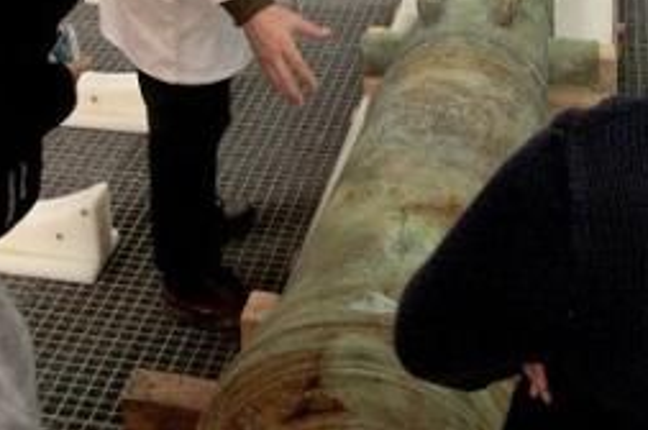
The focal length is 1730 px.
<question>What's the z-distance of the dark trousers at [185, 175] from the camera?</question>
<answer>144.6 inches</answer>
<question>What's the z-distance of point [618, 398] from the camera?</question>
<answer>69.3 inches</answer>
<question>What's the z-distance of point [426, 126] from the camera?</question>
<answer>119.4 inches</answer>
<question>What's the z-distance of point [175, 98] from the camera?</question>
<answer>141.9 inches</answer>
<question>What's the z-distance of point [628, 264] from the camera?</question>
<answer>67.0 inches</answer>
